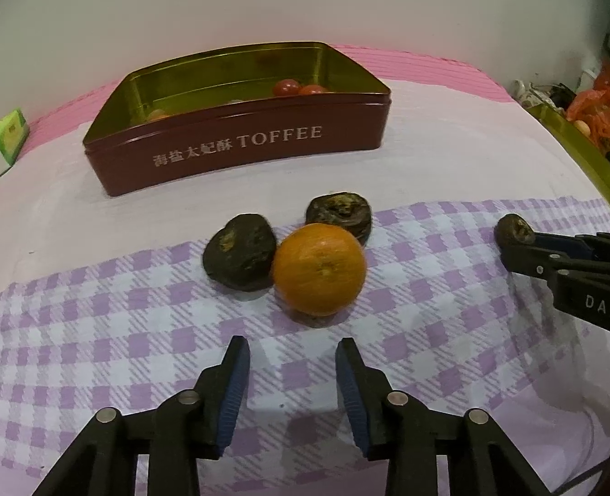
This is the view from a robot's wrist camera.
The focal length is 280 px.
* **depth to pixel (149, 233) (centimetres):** 15.9
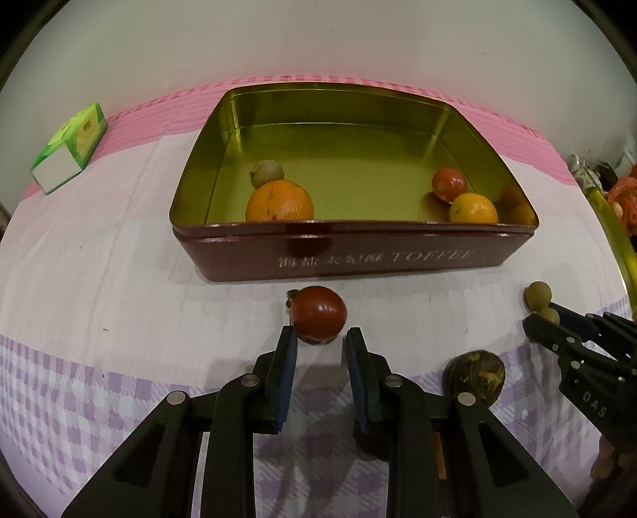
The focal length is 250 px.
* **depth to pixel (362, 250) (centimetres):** 12.2
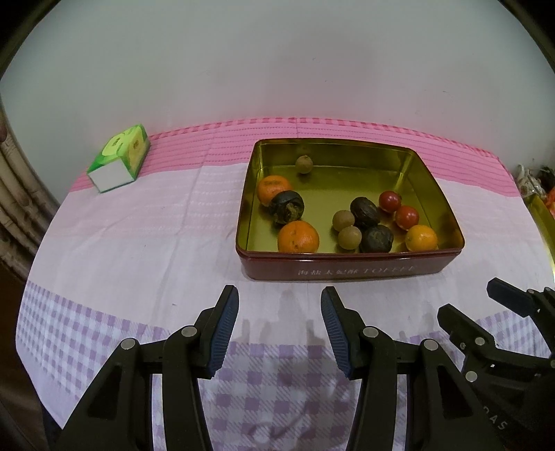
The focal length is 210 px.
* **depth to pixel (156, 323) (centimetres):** 18.2
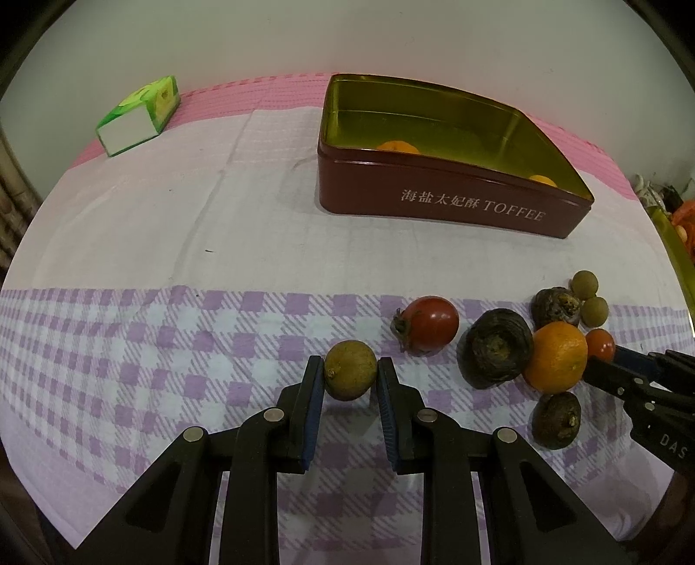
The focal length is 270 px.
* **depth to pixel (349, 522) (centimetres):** 9.3
